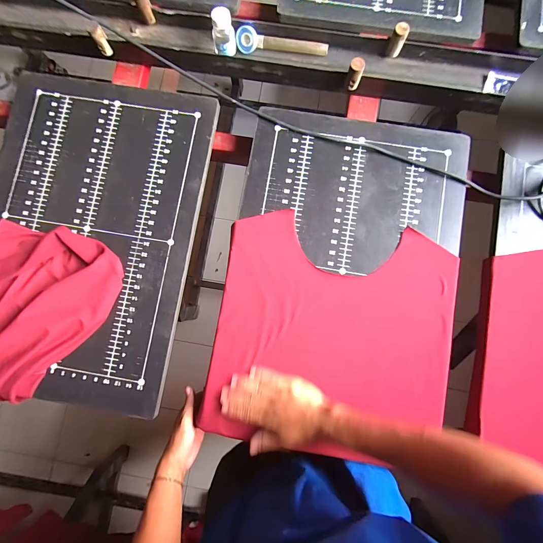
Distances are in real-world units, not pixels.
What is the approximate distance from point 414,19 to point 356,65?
20.9 centimetres

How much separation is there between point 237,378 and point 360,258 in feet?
0.987

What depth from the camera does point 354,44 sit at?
0.548 metres

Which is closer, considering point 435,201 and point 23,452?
point 435,201

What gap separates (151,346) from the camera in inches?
19.73

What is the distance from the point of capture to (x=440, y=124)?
1.246 m

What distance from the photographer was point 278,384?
0.473m

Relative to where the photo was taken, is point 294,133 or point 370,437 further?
point 294,133

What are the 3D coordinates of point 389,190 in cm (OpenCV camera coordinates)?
(21.9, -15.0, 52.5)

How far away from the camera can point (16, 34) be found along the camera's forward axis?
55.8 centimetres

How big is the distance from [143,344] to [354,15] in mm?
764

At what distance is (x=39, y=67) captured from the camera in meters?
1.558

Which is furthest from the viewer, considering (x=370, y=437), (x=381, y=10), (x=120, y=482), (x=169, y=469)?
(x=120, y=482)

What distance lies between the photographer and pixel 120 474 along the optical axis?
133.8 centimetres

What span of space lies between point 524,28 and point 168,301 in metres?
0.863

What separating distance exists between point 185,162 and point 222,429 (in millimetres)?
483

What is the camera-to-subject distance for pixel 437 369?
486 mm

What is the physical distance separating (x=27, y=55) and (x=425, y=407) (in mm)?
2412

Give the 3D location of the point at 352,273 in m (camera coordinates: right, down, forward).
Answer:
(0.145, 0.003, 0.507)

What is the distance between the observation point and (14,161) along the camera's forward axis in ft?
1.804

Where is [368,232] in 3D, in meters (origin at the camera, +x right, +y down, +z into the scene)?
(0.177, -0.071, 0.516)

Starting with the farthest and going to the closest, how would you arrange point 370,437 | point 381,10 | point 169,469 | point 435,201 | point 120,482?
point 120,482, point 381,10, point 435,201, point 169,469, point 370,437
